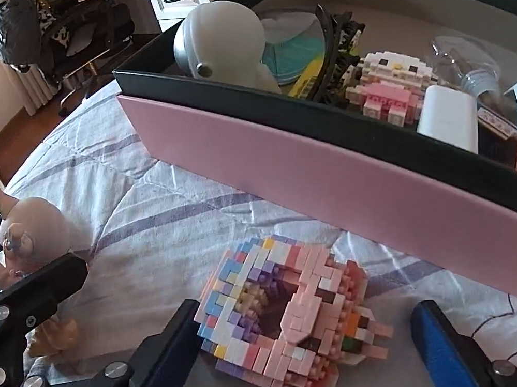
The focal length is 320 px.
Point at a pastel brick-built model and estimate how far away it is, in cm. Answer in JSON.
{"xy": [308, 326], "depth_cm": 9.0}
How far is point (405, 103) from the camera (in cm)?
13.6
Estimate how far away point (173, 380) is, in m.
0.08
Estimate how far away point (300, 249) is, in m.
0.10
